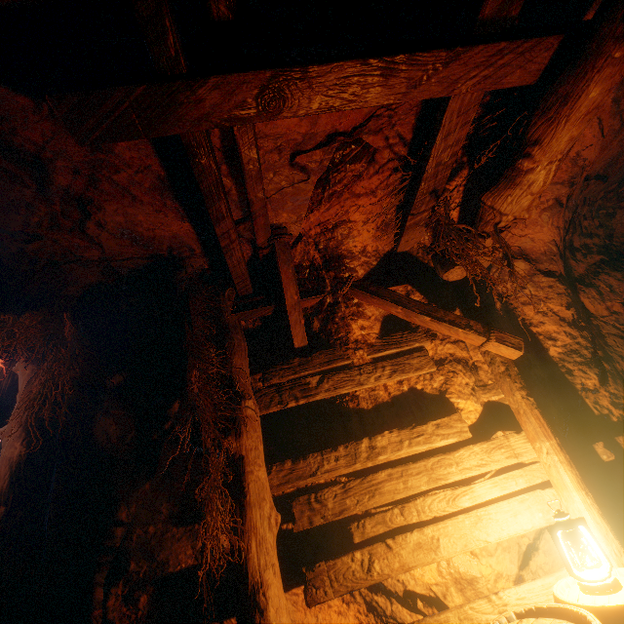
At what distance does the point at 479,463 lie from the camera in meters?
2.88

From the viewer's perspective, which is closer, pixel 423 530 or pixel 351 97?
pixel 351 97

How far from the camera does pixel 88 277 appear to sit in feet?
9.96

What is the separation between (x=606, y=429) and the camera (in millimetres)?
3285

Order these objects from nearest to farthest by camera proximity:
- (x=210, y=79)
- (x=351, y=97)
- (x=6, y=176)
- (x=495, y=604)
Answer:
1. (x=210, y=79)
2. (x=351, y=97)
3. (x=6, y=176)
4. (x=495, y=604)

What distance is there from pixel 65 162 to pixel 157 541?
3243mm

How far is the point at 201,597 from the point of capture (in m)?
2.73

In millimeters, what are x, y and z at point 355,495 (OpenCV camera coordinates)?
(383, 1622, 2754)

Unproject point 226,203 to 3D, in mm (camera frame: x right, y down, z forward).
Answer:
(-669, -853, 2447)

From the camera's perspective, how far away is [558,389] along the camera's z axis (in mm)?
3461

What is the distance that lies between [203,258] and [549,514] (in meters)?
4.01

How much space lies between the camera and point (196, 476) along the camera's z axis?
10.1ft

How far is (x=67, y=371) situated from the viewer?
2604 millimetres

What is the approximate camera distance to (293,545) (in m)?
2.94

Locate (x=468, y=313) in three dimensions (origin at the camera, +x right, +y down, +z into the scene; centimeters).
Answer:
(170, 2, 339)

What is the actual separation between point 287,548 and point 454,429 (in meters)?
1.94

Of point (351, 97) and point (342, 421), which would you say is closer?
point (351, 97)

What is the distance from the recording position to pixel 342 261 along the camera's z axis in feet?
10.9

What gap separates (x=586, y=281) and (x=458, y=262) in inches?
103

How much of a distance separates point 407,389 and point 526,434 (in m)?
1.12

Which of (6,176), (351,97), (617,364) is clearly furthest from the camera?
(617,364)

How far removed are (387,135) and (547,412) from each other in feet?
10.5

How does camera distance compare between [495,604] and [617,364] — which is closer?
[495,604]
